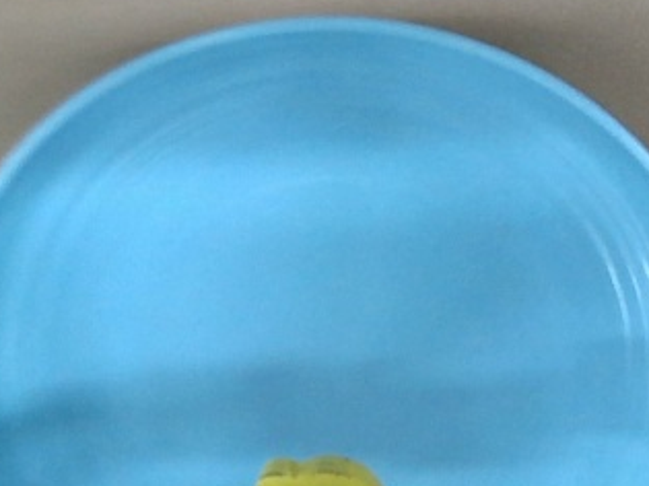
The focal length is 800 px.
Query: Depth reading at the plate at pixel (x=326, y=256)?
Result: 20.5 cm
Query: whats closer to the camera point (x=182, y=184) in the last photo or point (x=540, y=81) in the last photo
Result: point (x=540, y=81) in the last photo
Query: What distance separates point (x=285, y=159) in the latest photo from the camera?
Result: 19.7 cm
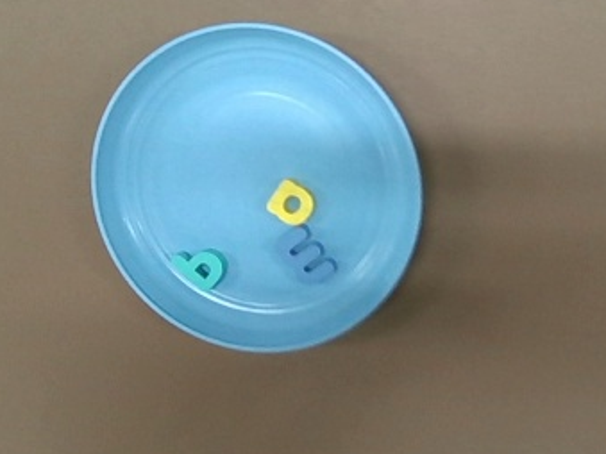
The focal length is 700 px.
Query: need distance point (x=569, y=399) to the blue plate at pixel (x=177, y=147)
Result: 29.5 cm
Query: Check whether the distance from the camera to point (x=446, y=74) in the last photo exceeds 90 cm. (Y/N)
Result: N
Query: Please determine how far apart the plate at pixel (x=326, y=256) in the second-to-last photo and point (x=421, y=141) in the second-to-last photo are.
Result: 3.8 cm
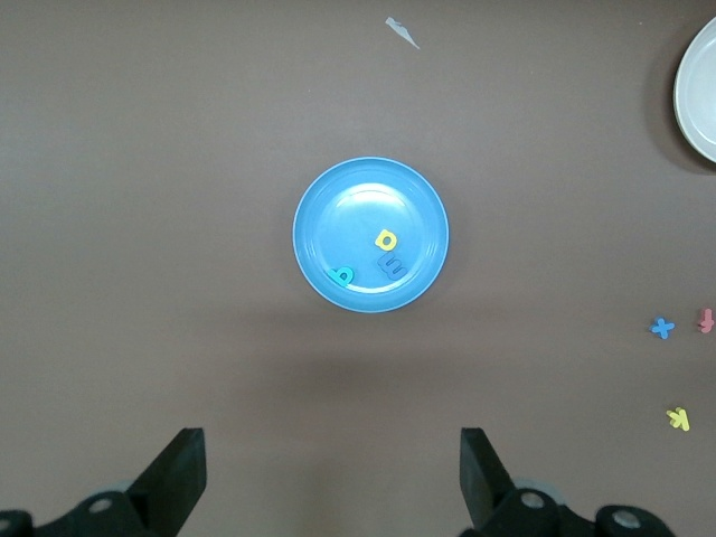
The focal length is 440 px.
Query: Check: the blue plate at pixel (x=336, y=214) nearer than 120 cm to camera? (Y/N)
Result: Y
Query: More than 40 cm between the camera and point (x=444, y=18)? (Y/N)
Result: Y
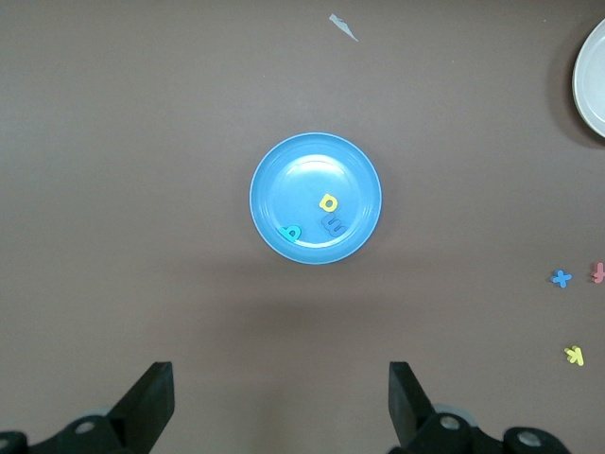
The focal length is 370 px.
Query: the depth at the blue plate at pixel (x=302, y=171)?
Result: 56.1 cm
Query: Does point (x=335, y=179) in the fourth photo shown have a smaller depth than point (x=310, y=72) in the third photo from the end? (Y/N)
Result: N
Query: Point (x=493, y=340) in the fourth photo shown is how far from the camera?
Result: 59.8 cm
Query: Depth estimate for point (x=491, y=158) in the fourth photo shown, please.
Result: 56.0 cm
